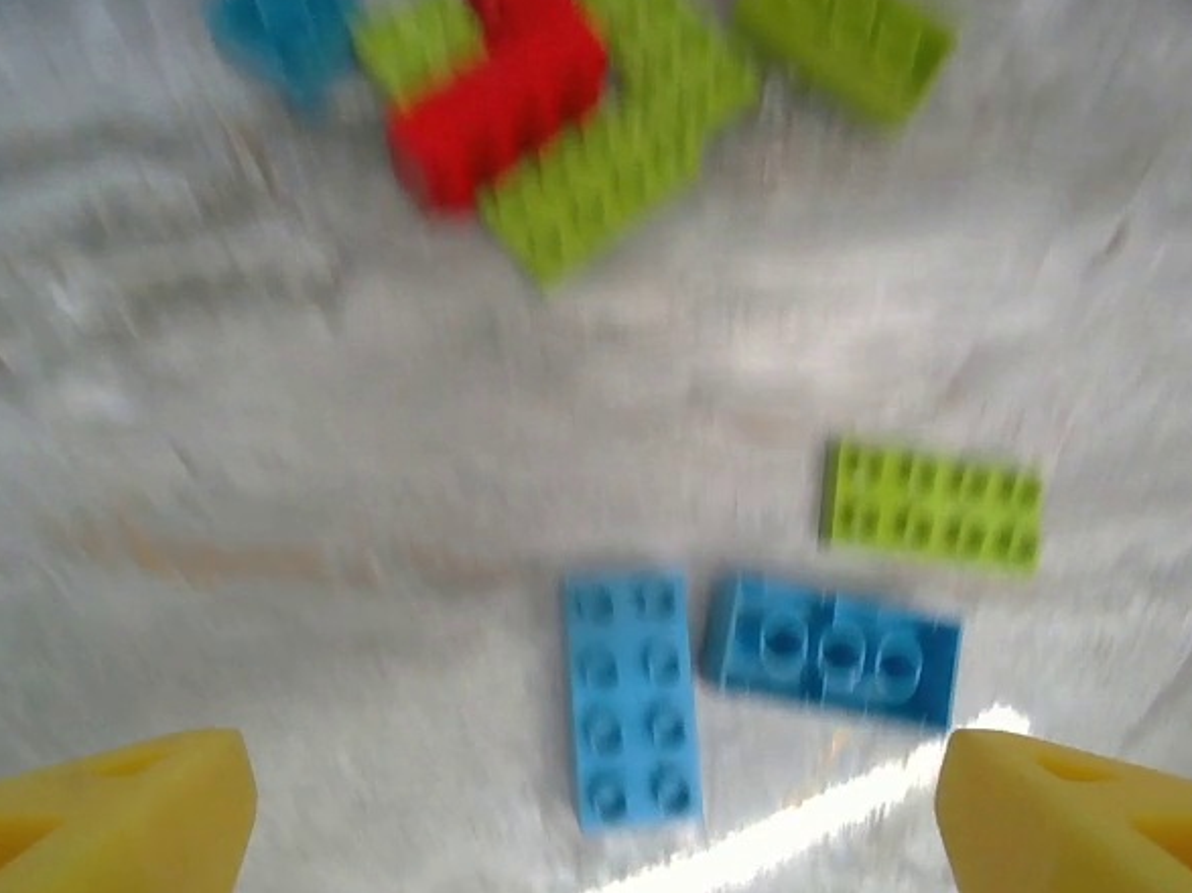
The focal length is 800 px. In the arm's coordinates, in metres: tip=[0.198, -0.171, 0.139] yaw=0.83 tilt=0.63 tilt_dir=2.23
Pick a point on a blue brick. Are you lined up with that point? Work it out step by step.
Blue brick: at (630, 697)
Going straight down, the gripper lands at: (535, 683)
Error right in the picture ≈ 0.023 m
Error up in the picture ≈ -0.002 m
Picture right, in the arm's axes = (cos(yaw), sin(yaw)) = (cos(0.83), sin(0.83)) = (0.675, 0.738)
Picture up, in the arm's axes = (-sin(yaw), cos(yaw)) = (-0.738, 0.675)
Move = error right · picture right + error up · picture up = 0.023 · (0.675, 0.738) + (-0.002) · (-0.738, 0.675) = (0.017, 0.016) m
Target = tip + move = (0.198, -0.171) + (0.017, 0.016) = (0.215, -0.155) m
Distance to move = √(0.017² + 0.016²) = 0.023 m
Lined up (within 0.02 m)? 0.023 ≥ 0.02, so no
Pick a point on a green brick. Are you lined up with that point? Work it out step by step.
Green brick: at (933, 506)
Going straight down, the gripper lands at: (535, 683)
Error right in the picture ≈ 0.114 m
Error up in the picture ≈ 0.050 m
Picture right, in the arm's axes = (cos(yaw), sin(yaw)) = (cos(0.83), sin(0.83)) = (0.675, 0.738)
Picture up, in the arm's axes = (-sin(yaw), cos(yaw)) = (-0.738, 0.675)
Move = error right · picture right + error up · picture up = 0.114 · (0.675, 0.738) + 0.050 · (-0.738, 0.675) = (0.040, 0.118) m
Target = tip + move = (0.198, -0.171) + (0.040, 0.118) = (0.238, -0.053) m
Distance to move = √(0.040² + 0.118²) = 0.125 m
Lined up (within 0.02 m)? 0.125 ≥ 0.02, so no
